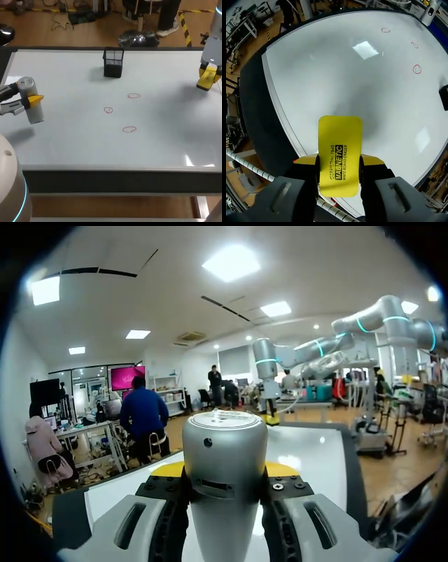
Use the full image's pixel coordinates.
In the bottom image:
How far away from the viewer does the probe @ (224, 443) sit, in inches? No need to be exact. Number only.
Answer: 3
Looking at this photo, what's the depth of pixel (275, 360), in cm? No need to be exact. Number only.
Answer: 64
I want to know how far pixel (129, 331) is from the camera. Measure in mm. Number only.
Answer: 2850
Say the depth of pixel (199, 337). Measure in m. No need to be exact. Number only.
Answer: 4.51
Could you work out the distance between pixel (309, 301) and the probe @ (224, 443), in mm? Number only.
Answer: 3572
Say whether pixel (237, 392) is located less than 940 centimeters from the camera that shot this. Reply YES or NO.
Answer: YES
